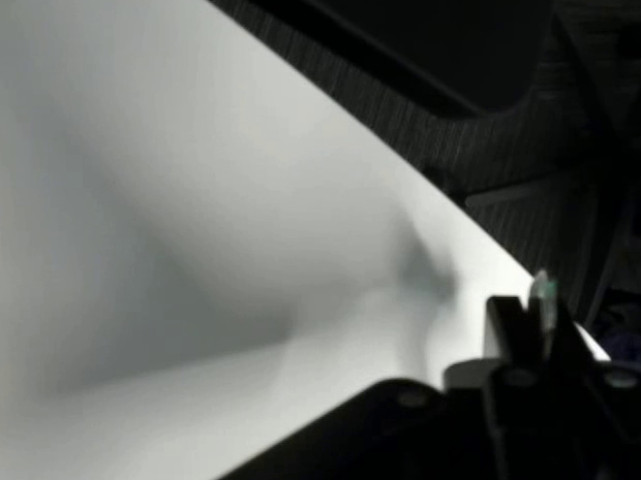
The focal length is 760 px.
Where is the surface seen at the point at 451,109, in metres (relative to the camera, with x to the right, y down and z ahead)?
(0.032, -0.032, 0.185)

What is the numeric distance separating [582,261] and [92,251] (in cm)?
129.1

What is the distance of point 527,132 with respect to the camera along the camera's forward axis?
122.3 centimetres

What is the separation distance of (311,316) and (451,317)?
0.135ft

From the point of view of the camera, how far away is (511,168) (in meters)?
1.205

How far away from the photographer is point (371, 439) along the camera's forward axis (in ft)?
0.355

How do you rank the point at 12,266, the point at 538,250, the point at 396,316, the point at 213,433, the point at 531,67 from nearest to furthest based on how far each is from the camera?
the point at 12,266 < the point at 213,433 < the point at 396,316 < the point at 531,67 < the point at 538,250

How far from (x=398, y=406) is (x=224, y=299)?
4.6 centimetres

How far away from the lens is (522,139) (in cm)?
121.7

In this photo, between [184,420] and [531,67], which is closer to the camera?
[184,420]

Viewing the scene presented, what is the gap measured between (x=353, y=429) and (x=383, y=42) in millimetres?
90

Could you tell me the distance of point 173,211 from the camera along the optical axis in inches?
5.53

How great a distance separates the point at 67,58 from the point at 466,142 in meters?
1.057

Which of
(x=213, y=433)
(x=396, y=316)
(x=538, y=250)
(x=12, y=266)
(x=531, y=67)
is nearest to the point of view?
(x=12, y=266)

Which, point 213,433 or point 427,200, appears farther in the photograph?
point 427,200

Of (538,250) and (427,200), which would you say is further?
(538,250)

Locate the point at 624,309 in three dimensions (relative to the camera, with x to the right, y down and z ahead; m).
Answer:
(0.555, 0.126, 1.339)

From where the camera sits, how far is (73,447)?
0.133 meters

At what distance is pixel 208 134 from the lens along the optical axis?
5.65 inches

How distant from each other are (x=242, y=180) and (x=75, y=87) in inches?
1.34

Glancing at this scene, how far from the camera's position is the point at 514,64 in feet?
0.624

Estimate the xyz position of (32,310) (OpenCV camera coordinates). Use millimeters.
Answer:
(-47, 12, 128)

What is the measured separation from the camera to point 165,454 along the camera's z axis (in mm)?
143
